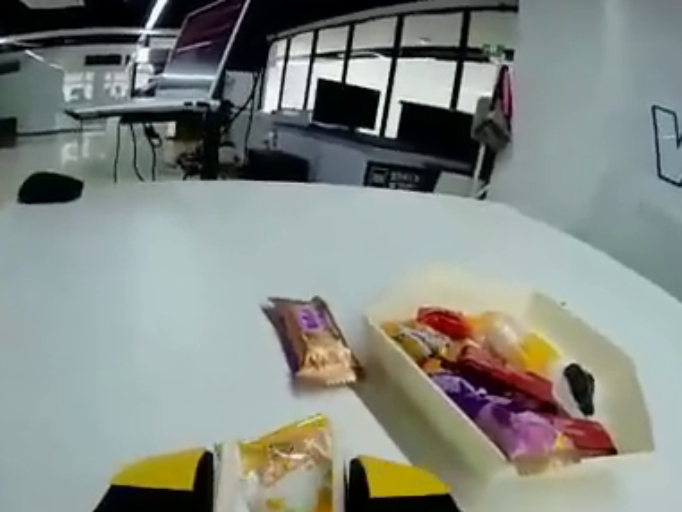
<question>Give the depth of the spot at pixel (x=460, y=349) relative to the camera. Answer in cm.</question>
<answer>23.3 cm.</answer>
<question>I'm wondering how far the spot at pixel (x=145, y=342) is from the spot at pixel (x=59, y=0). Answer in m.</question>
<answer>About 5.623 m apart.</answer>
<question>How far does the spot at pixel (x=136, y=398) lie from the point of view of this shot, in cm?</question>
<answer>Maybe 15.2 cm.</answer>
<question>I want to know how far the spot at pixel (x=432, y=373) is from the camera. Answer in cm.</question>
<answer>Depth: 20.8 cm.</answer>
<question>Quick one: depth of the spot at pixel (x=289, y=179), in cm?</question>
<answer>The spot at pixel (x=289, y=179) sits about 252.9 cm away.</answer>
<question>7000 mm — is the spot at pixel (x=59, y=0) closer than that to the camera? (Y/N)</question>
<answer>Y</answer>
